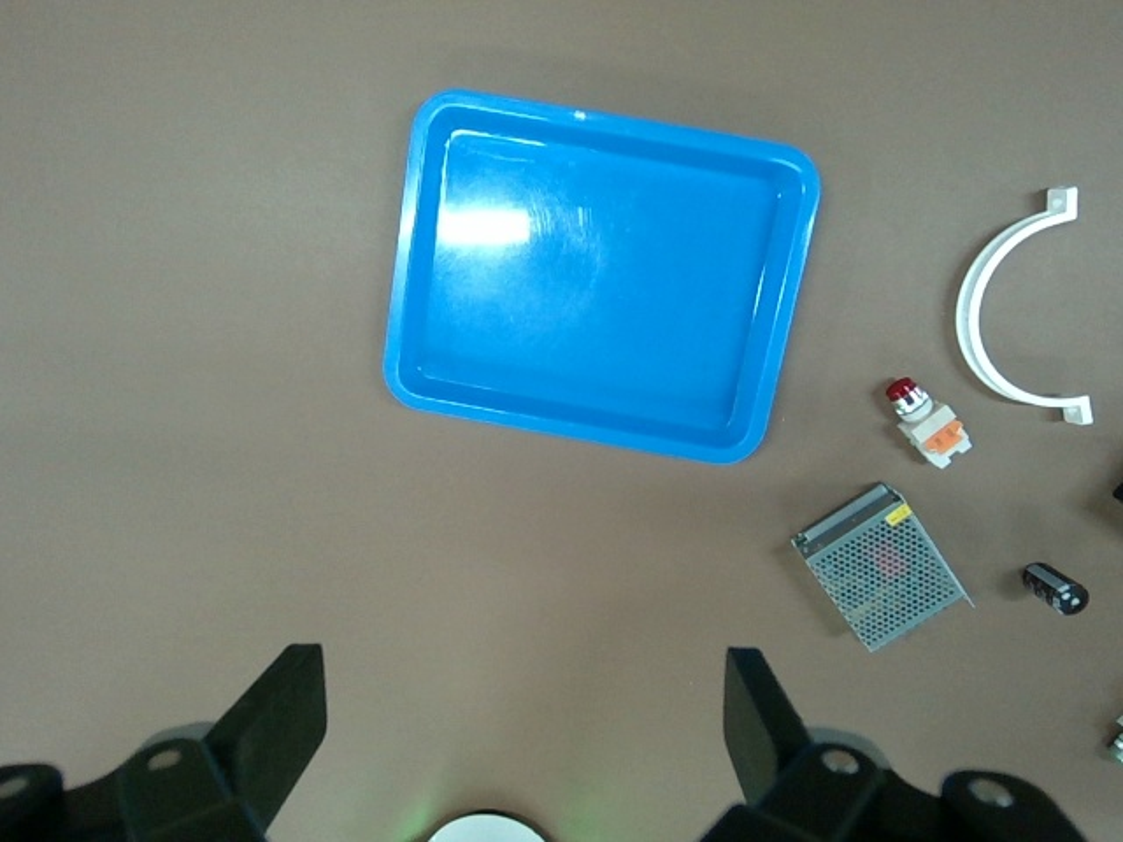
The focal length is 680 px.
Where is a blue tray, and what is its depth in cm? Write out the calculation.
Pixel: (599, 271)
Edges: (398, 242), (792, 311)
Span in the image = sqrt((792 - 398)^2 + (311 - 242)^2) = 400 px
Physical span: about 33.3 cm
Distance = focal length * physical span / span in the image = 680 * 33.3 / 400 = 56.6 cm
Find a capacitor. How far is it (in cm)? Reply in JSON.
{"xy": [1050, 586], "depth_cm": 58.2}
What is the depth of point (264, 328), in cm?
61.5
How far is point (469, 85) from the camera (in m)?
0.564
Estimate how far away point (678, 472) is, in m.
0.623
